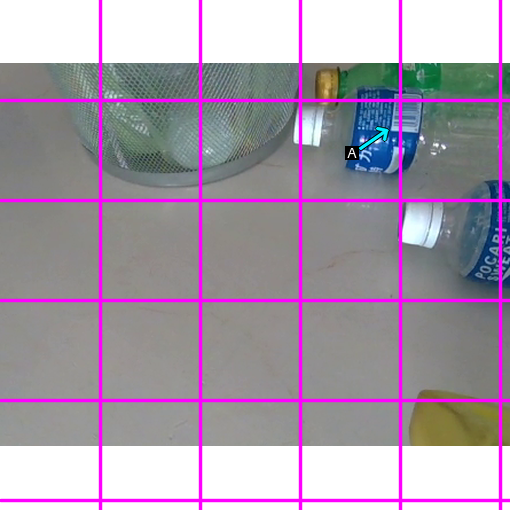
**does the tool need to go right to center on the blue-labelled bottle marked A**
yep

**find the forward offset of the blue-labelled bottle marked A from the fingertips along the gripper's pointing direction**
The blue-labelled bottle marked A is 254 mm ahead.

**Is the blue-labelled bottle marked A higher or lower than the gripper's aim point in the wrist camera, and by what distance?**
Target offset 5 mm up.

